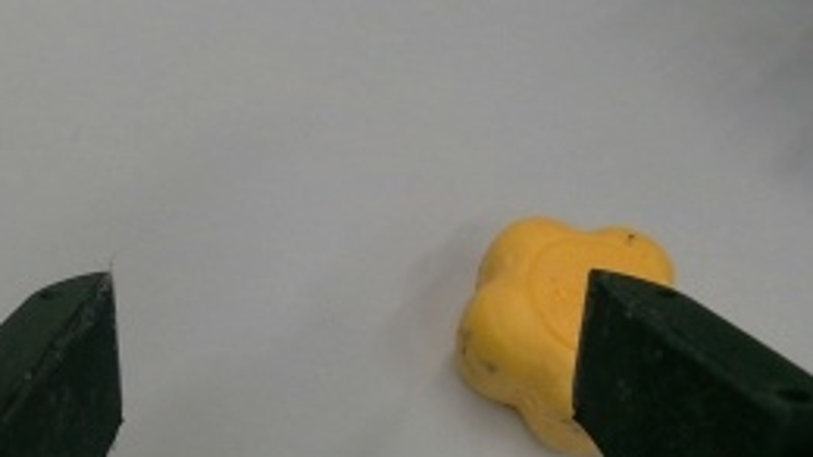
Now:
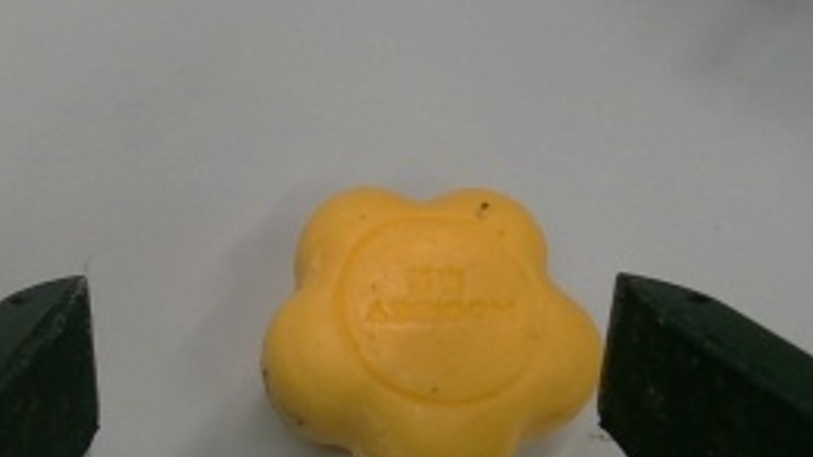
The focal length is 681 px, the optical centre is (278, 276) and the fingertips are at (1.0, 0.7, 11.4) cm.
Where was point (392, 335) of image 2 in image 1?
[567, 311]
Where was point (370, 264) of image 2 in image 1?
[550, 265]
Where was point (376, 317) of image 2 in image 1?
[556, 299]
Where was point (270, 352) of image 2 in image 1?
[474, 317]
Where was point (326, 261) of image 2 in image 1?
[517, 260]
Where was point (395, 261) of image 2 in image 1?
[568, 265]
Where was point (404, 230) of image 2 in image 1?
[574, 246]
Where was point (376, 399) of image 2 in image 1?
[556, 352]
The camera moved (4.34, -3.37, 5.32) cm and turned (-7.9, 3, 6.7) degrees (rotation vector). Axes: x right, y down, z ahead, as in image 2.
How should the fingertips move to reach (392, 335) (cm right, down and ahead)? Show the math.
Same point in image 1: (567, 311)
Lens distortion: small
With the camera's turn undone = (567, 311) rotated by (7.9, -3, -6.7) degrees = (524, 186)
Parallax in y = 186 - 335 = -149 px
Pixels from centre = 186 - 276 = -90 px
Depth = (focal length * move down - pixels from centre * move ahead) / parallax = (681 * (-3.37) - (-90) * 5.32) / (-149) = (-2294.97 - (-478.8)) / (-149) = -1816.17 / (-149) = 12.2 cm
Right of the camera = (x - centre x) * depth / focal length = (392 - 278) * 12.2 / 681 = 2.0 cm
Down from the camera = (y - centre y) * depth / focal length = (335 - 276) * 12.2 / 681 = 1.1 cm
From the fingertips = (right, down, depth) - fingertips = (2.0, 1.1, 12.2) - (1.0, 0.7, 11.4) = (1.0, 0.4, 0.8) cm
If I closed now, would that point be between the fingertips? maybe
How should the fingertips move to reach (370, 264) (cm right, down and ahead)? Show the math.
Same point in image 1: (550, 265)
Lens distortion: small
With the camera's turn undone = (550, 265) rotated by (7.9, -3, -6.7) degrees = (505, 142)
Parallax in x = 505 - 370 = 135 px
Pixels from centre = 505 - 278 = 227 px
Depth = (focal length * move right - pixels from centre * move ahead) / parallax = (681 * 4.34 - 227 * 5.32) / 135 = (2955.54 - 1207.64) / 135 = 1747.9 / 135 = 12.9 cm
Right of the camera = (x - centre x) * depth / focal length = (370 - 278) * 12.9 / 681 = 1.7 cm
Down from the camera = (y - centre y) * depth / focal length = (264 - 276) * 12.9 / 681 = -0.2 cm
From the fingertips = (right, down, depth) - fingertips = (1.7, -0.2, 12.9) - (1.0, 0.7, 11.4) = (0.7, -0.9, 1.5) cm
If I closed now, would that point be between the fingertips? no
